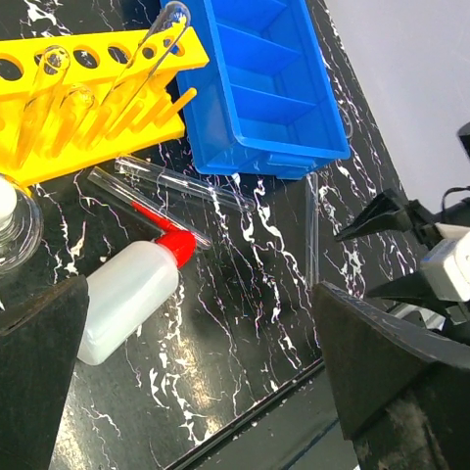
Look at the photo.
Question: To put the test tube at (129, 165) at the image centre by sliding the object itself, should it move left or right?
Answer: Right.

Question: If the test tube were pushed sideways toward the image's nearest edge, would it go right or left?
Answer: Left.

